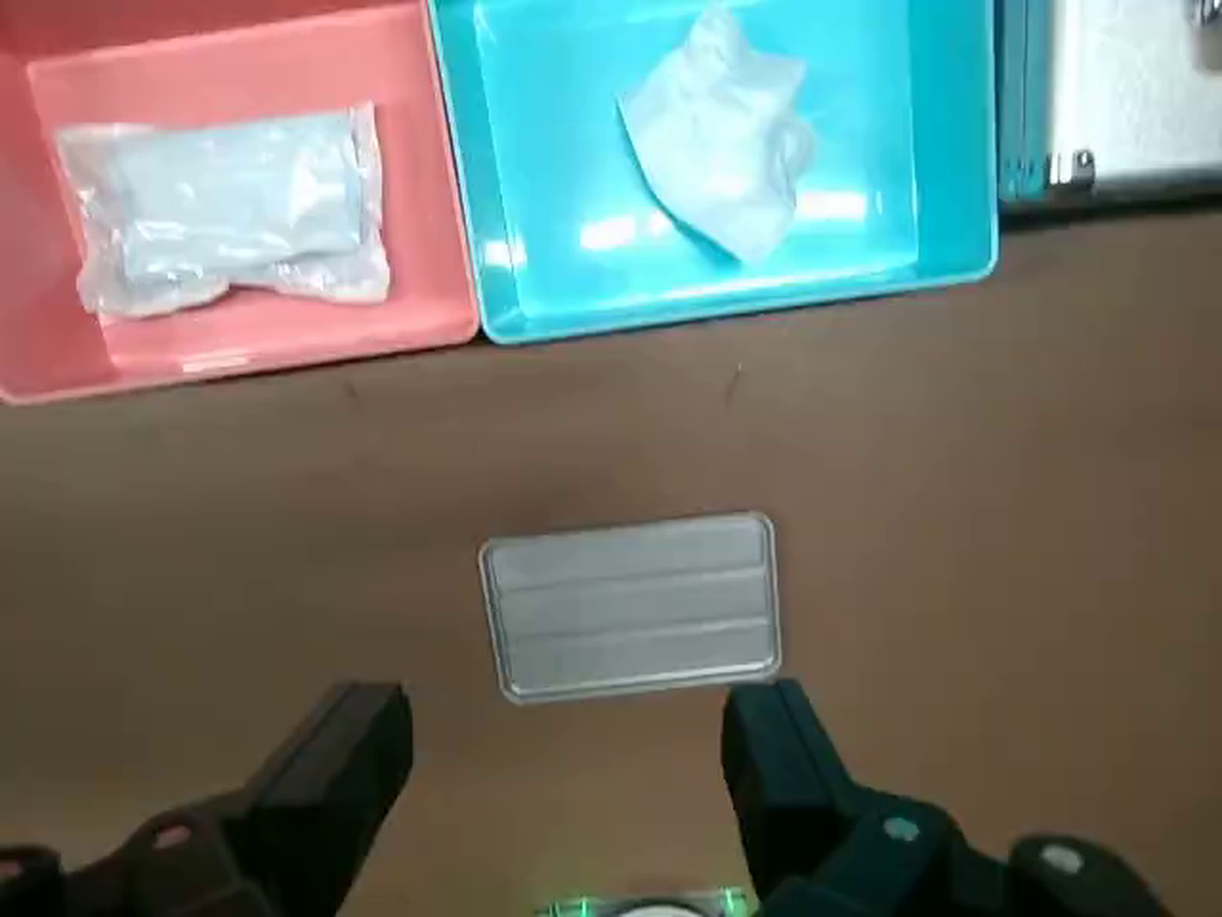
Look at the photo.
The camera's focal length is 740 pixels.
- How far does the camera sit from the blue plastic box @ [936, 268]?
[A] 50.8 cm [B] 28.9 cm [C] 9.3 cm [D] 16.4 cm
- [A]
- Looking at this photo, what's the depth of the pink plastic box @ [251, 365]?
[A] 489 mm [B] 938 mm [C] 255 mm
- [A]
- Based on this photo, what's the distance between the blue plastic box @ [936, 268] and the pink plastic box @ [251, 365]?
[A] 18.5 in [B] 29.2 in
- [A]
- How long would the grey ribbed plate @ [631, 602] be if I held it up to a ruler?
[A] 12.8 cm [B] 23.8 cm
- [B]
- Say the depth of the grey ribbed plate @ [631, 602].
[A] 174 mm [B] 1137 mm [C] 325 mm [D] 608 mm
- [D]
